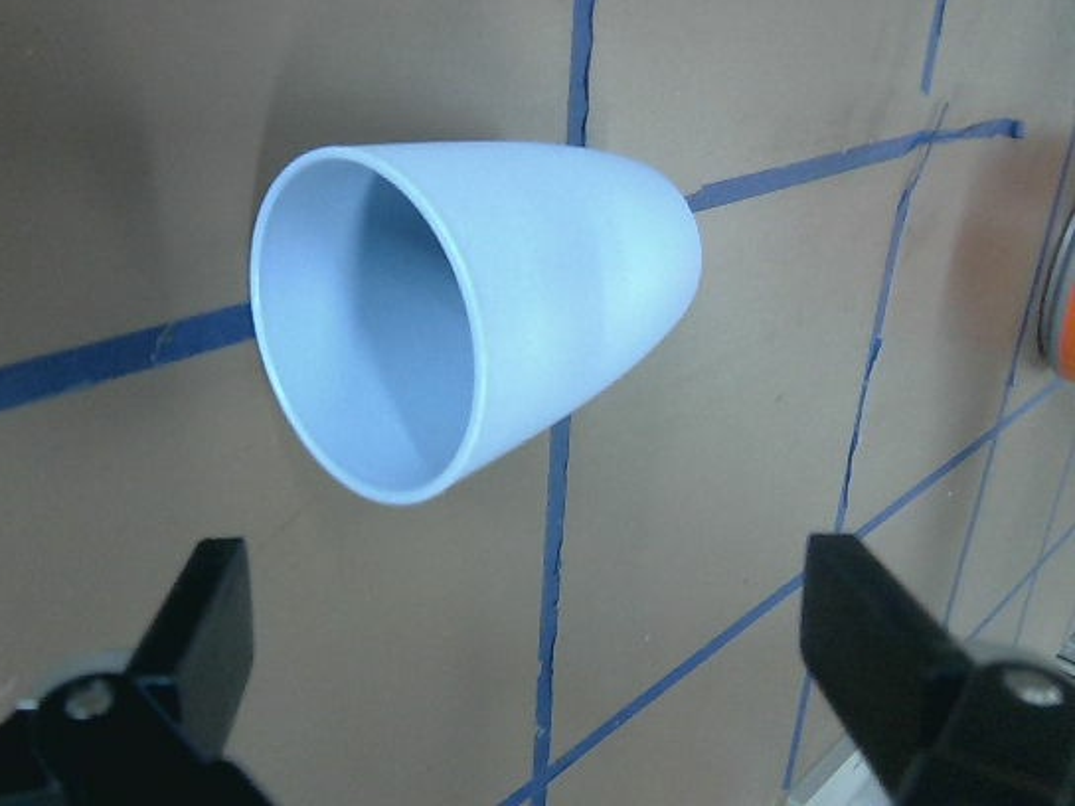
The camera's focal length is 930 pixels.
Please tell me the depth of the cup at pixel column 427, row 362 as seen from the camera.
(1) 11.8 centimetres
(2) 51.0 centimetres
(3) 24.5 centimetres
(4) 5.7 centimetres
(3)
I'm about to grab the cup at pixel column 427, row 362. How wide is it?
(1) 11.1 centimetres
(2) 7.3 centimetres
(2)
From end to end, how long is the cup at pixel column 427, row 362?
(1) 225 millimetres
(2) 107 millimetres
(2)
